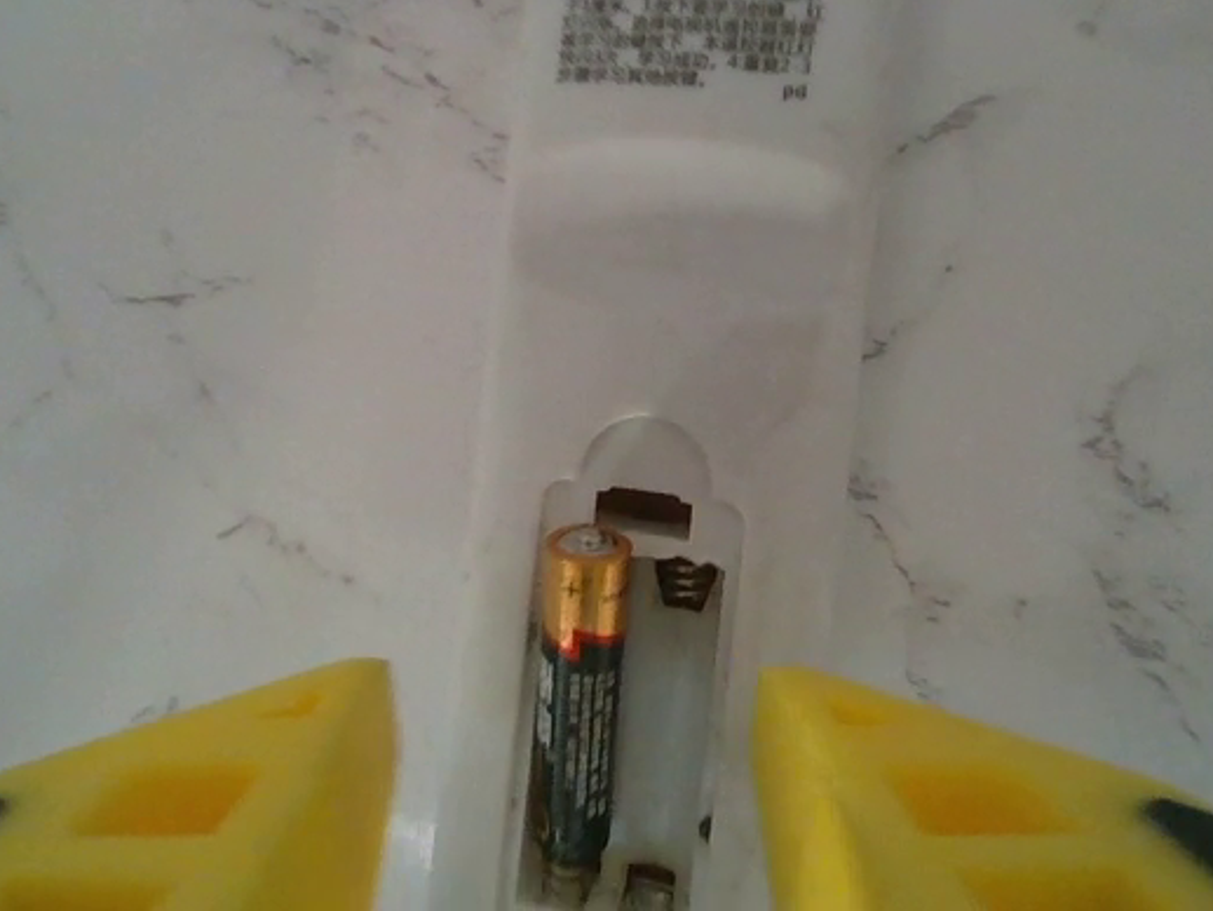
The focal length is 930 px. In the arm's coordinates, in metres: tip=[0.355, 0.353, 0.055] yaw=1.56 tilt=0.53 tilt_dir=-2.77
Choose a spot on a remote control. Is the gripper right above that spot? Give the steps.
Remote control: pixel (688, 254)
Going straight down, the gripper lands at: (606, 667)
Error right in the picture ≈ 0.009 m
Error up in the picture ≈ 0.050 m
Picture right, in the arm's axes = (cos(yaw), sin(yaw)) = (cos(1.56), sin(1.56)) = (0.011, 1.000)
Picture up, in the arm's axes = (-sin(yaw), cos(yaw)) = (-1.000, 0.011)
Move = error right * picture right + error up * picture up = 0.009 * (0.011, 1.000) + 0.050 * (-1.000, 0.011) = (-0.050, 0.010) m
New position = tip + move = (0.355, 0.353) + (-0.050, 0.010) = (0.305, 0.363) m
Distance to move = sqrt((-0.050)^2 + 0.010^2) = 0.051 m
Lined up (within 0.02 m)? 0.051 >= 0.02, so no
